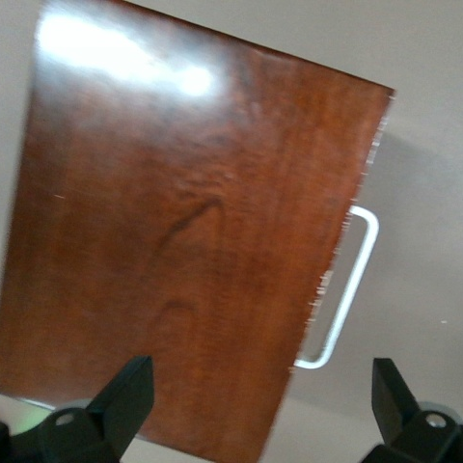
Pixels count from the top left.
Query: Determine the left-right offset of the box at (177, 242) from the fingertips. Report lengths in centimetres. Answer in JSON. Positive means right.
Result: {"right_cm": -7.5}
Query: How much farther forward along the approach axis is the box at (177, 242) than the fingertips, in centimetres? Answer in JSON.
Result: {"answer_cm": 13.3}
